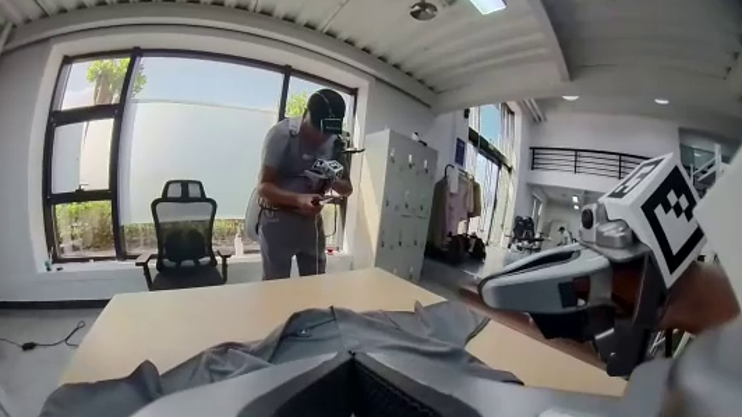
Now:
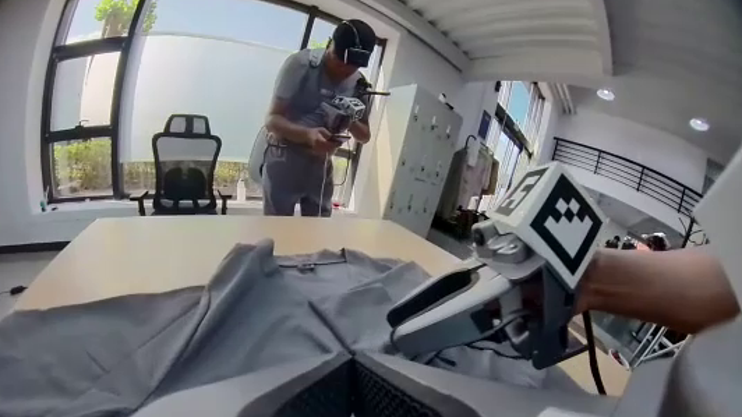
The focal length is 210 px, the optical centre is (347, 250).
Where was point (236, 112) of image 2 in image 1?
[226, 171]
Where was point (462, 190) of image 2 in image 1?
[448, 217]
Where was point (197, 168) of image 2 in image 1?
[196, 229]
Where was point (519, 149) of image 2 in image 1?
[498, 166]
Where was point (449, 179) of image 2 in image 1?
[434, 209]
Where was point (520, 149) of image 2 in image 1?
[499, 166]
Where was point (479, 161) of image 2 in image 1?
[460, 186]
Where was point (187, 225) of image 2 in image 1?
[199, 296]
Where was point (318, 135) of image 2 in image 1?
[306, 200]
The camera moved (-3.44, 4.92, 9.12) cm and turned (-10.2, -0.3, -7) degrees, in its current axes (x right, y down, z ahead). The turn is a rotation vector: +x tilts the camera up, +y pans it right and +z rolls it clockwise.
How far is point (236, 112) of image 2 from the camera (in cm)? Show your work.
In image 1: (226, 171)
Lens distortion: too large to triangulate
Depth by eye ≈ 172.3 cm
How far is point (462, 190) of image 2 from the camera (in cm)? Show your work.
In image 1: (448, 217)
Lens distortion: too large to triangulate
Depth by eye ≈ 288.0 cm
